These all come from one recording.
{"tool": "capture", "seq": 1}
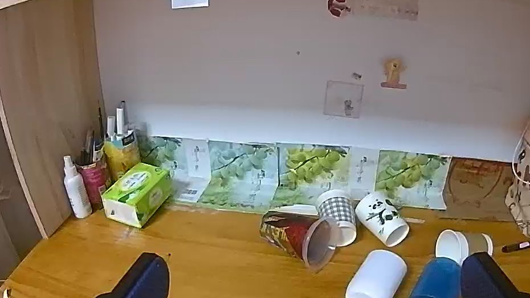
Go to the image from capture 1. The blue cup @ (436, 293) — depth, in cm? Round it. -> Maybe 42 centimetres.
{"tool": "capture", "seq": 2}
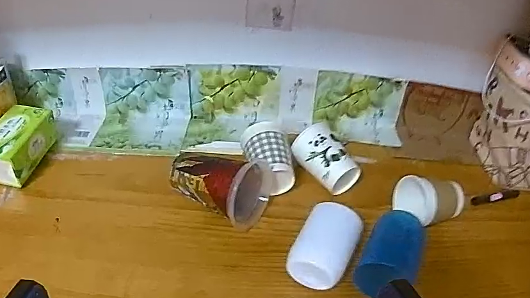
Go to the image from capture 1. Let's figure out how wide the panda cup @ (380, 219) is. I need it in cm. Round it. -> My estimate is 6 centimetres.
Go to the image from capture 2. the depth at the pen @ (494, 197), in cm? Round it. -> It's roughly 49 centimetres from the lens.
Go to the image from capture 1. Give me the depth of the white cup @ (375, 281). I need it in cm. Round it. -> Somewhere near 45 centimetres.
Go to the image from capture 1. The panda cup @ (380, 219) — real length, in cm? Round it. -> My estimate is 10 centimetres.
